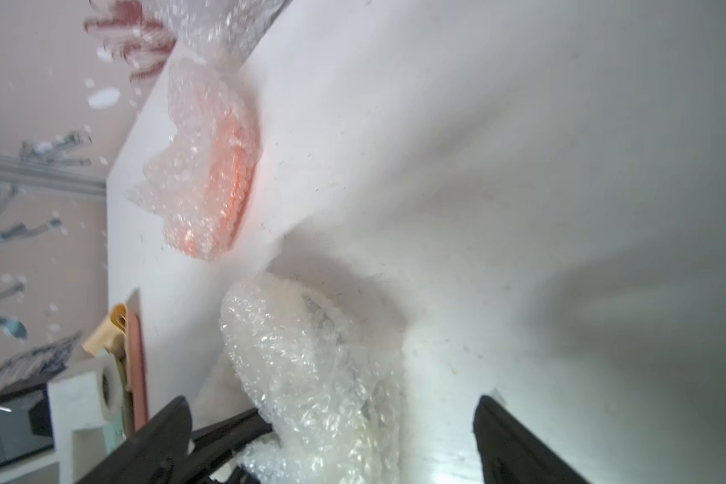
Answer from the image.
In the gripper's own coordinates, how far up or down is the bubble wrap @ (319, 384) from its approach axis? Down by 29 millimetres
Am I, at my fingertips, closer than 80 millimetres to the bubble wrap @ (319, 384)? Yep
